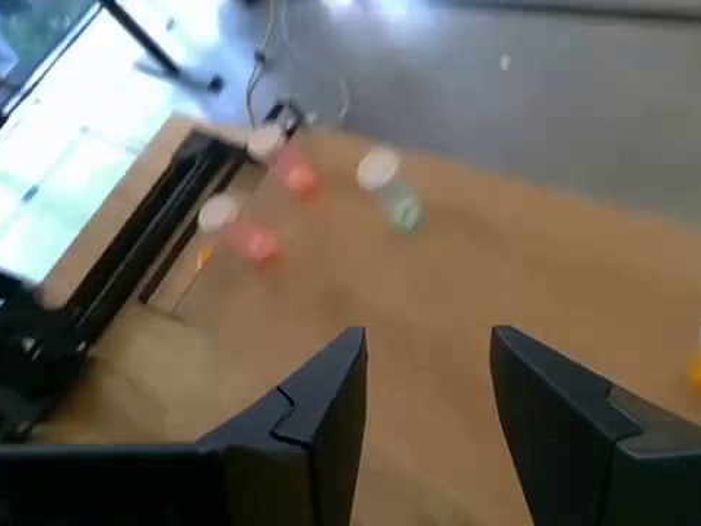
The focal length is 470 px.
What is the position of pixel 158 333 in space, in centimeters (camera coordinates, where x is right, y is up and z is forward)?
(-23.3, -8.7, 60.0)

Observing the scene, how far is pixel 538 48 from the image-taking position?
1669 millimetres

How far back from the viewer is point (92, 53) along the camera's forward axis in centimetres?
311.6

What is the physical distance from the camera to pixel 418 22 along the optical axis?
2.012 metres

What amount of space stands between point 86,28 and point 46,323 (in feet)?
11.207

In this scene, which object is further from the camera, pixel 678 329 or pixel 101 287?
pixel 101 287

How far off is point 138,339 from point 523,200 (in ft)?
1.646

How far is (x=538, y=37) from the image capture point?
5.554 feet

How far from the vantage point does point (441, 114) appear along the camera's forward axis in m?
1.731

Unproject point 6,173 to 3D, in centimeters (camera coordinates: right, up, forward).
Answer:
(-192.6, 50.6, 282.1)

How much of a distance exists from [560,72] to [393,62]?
691 millimetres

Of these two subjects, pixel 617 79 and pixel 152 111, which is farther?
pixel 152 111

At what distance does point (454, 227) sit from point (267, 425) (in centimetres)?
27.4

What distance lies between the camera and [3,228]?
2.552 metres

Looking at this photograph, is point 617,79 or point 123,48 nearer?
point 617,79

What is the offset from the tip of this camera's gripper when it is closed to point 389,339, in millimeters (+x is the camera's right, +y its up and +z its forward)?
(5, -31, 196)

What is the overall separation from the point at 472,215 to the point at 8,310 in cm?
56.7

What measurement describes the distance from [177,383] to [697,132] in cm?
150.4

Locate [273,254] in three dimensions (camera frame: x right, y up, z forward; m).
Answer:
(-0.058, 0.006, 0.374)

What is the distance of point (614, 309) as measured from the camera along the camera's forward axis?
0.253 meters

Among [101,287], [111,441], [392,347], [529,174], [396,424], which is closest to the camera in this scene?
[396,424]

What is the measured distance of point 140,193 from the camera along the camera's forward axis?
2.410 feet

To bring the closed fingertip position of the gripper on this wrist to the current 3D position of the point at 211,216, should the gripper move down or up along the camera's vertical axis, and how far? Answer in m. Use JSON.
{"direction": "up", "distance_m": 0.050}

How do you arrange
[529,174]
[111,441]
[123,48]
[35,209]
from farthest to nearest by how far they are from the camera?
1. [123,48]
2. [35,209]
3. [529,174]
4. [111,441]

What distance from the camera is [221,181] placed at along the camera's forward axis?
0.673m

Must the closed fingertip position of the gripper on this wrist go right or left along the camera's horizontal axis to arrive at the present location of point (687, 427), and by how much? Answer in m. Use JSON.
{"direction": "right", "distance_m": 0.024}

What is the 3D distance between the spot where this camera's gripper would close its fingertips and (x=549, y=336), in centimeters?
18.3
